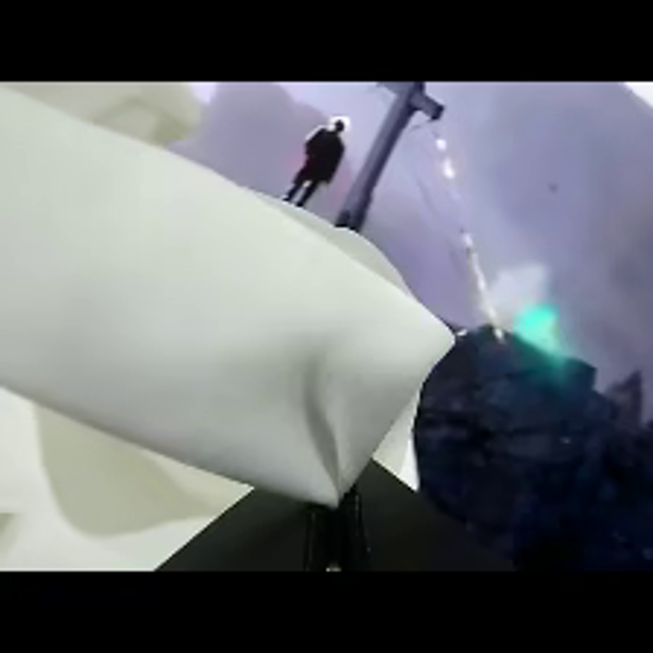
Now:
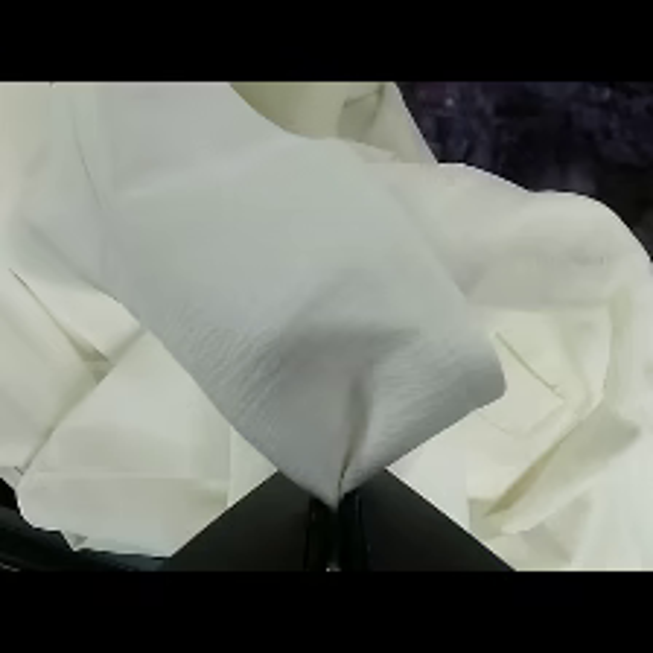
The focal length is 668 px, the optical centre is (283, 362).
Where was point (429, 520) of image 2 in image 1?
on the gripper
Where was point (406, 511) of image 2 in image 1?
on the gripper
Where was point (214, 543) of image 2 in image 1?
on the gripper
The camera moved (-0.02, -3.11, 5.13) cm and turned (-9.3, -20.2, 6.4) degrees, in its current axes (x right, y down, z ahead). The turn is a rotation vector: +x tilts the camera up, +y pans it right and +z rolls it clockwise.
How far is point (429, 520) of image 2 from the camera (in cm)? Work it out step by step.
Match in image 1: it moves with the camera, so can't triangulate
Depth by eye ≈ 12.6 cm
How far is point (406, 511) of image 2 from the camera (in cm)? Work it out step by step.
Match in image 1: it moves with the camera, so can't triangulate
Depth by eye ≈ 12.9 cm
